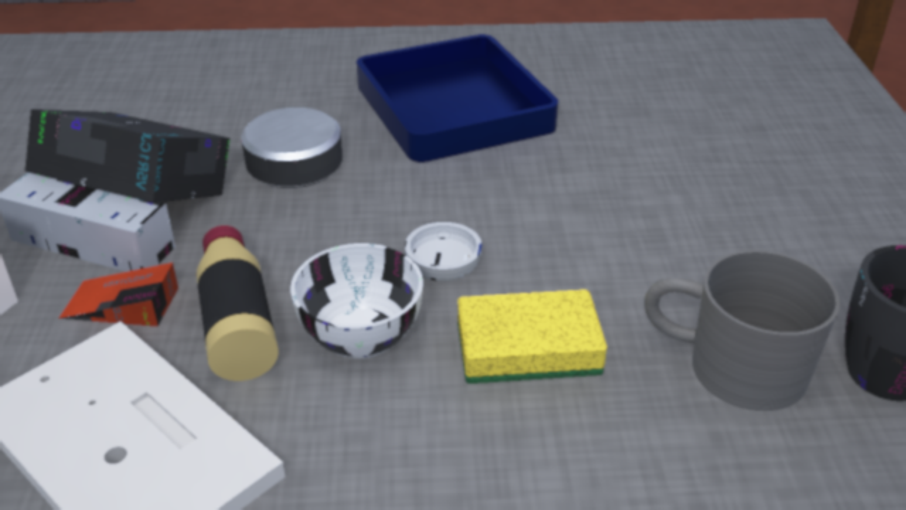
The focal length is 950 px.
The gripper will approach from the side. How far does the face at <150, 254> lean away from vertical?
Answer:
0 degrees
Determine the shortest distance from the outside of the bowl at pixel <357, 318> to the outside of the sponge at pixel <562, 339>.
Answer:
0.027 m
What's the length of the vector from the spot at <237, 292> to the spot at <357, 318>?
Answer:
0.089 m
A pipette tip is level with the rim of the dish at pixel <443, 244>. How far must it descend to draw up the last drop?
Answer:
0.012 m
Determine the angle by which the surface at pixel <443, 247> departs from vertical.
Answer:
89 degrees
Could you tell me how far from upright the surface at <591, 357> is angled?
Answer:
1 degree
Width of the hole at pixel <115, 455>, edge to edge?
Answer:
0.013 m
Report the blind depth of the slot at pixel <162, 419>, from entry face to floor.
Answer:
0.004 m
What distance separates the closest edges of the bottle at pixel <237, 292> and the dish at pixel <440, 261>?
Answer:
0.108 m
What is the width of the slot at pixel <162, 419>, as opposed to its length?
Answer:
0.013 m
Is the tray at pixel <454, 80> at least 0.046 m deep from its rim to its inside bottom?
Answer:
no
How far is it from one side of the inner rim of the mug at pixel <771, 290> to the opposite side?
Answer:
0.078 m
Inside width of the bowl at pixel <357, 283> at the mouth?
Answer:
0.083 m
